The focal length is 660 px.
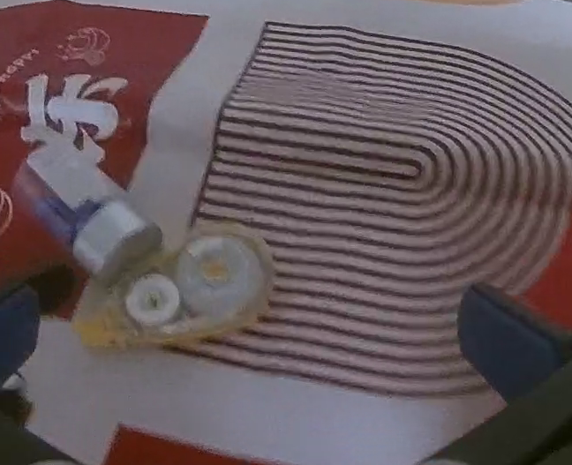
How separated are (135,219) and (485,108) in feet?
0.643

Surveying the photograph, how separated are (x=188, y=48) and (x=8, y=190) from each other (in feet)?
0.449

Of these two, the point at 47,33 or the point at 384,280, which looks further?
the point at 47,33

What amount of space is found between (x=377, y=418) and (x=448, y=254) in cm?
8.3

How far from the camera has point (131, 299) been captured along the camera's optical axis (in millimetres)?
282

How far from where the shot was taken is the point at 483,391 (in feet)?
0.874

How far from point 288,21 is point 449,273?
193mm

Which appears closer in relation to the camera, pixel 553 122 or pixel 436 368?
pixel 436 368

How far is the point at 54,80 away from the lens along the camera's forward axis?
0.347 metres

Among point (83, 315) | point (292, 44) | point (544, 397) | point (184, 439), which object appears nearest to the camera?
point (544, 397)

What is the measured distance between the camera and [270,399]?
26.8cm

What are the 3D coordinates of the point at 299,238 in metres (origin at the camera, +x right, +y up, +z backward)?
(0.006, -0.003, -0.306)

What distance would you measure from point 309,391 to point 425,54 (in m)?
0.213

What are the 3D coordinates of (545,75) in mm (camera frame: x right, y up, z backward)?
(155, 89, -361)

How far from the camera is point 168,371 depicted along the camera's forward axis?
27.7cm

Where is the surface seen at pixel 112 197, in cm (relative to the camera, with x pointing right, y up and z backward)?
(-7.7, 1.5, -28.4)

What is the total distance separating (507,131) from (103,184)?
20.3cm

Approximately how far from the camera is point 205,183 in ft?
1.062

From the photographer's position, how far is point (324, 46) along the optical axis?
37.7 centimetres

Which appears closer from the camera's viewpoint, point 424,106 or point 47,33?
point 424,106

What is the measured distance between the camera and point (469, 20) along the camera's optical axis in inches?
15.25

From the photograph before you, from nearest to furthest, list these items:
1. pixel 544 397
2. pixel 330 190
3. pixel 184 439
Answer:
1. pixel 544 397
2. pixel 184 439
3. pixel 330 190

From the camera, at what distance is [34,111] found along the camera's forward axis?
344mm
